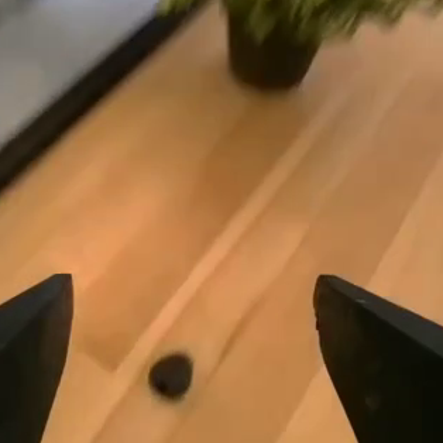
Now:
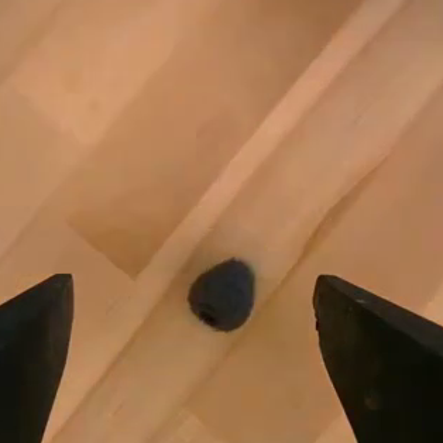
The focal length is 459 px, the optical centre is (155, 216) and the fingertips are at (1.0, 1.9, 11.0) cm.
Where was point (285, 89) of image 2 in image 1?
[205, 250]
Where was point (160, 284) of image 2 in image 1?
[129, 377]
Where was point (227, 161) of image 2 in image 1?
[171, 295]
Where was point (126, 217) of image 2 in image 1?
[107, 332]
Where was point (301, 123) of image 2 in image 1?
[215, 270]
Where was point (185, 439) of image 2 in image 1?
out of view
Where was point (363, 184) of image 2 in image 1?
[258, 305]
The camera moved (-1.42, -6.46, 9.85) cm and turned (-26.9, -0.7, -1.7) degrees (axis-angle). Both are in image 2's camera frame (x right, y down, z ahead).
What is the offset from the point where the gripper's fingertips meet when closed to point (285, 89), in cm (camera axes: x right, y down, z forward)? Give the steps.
Match in image 1: (205, 250)
Lens distortion: small
Corrected for the turn = (205, 250) rotated by (26.9, 0.7, 1.7) degrees = (217, 26)
Parallax in x = 217 - 285 = -68 px
Pixels from centre = 217 - 155 = 62 px
Depth = (focal length * move right - pixels from centre * move ahead) / parallax = (459 * (-1.42) - 62 * 9.85) / (-68) = (-651.78 - 610.7) / (-68) = -1262.48 / (-68) = 18.6 cm
Right of the camera = (x - centre x) * depth / focal length = (285 - 155) * 18.6 / 459 = 5.3 cm
Down from the camera = (y - centre y) * depth / focal length = (89 - 216) * 18.6 / 459 = -5.1 cm
From the fingertips = (right, down, depth) - fingertips = (5.3, -5.1, 18.6) - (1.0, 1.9, 11.0) = (4.3, -7.0, 7.6) cm
If I closed now, would that point be between the fingertips? no
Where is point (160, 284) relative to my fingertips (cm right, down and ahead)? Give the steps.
Match in image 1: (129, 377)
Lens distortion: small
Corrected for the turn = (129, 377) rotated by (26.9, 0.7, 1.7) degrees = (134, 154)
Parallax in y = 154 - 284 = -130 px
Pixels from centre = 154 - 216 = -62 px
Depth = (focal length * move down - pixels from centre * move ahead) / parallax = (459 * (-6.46) - (-62) * 9.85) / (-130) = (-2965.14 - (-610.7)) / (-130) = -2354.44 / (-130) = 18.1 cm
Right of the camera = (x - centre x) * depth / focal length = (160 - 155) * 18.1 / 459 = 0.2 cm
Down from the camera = (y - centre y) * depth / focal length = (284 - 216) * 18.1 / 459 = 2.7 cm
From the fingertips = (right, down, depth) - fingertips = (0.2, 2.7, 18.1) - (1.0, 1.9, 11.0) = (-0.8, 0.8, 7.1) cm
If I closed now, would that point be between the fingertips? no
